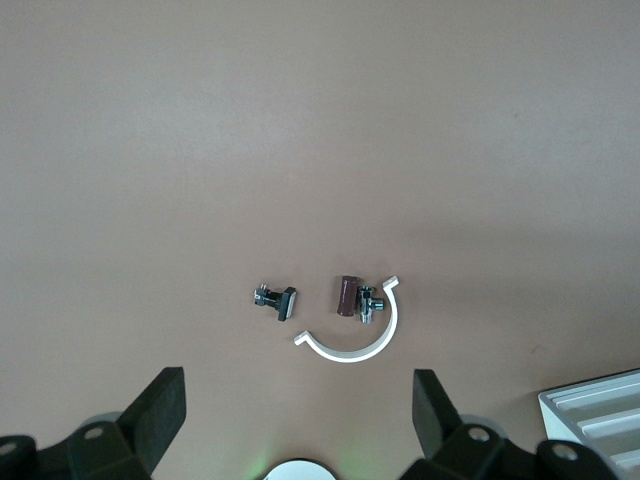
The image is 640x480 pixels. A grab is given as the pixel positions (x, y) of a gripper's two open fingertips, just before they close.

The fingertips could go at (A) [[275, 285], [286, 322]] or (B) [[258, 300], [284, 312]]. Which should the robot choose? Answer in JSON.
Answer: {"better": "A", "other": "too_narrow"}

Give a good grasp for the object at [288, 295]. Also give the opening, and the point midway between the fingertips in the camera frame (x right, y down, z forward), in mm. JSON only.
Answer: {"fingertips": [[273, 322], [283, 279]], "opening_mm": 76, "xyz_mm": [-74, 93, 639]}

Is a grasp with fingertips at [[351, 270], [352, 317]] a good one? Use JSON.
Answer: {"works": true}

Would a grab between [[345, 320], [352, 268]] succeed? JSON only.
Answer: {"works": true}

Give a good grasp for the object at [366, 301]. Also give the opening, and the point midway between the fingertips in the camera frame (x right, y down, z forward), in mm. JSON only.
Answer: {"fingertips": [[344, 319], [370, 280]], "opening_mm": 80, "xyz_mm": [55, 91, 635]}

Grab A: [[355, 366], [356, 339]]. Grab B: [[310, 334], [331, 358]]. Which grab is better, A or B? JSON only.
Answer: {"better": "A", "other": "finger_hits_object"}

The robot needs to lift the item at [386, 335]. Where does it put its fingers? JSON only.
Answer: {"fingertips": [[354, 339], [382, 357]]}

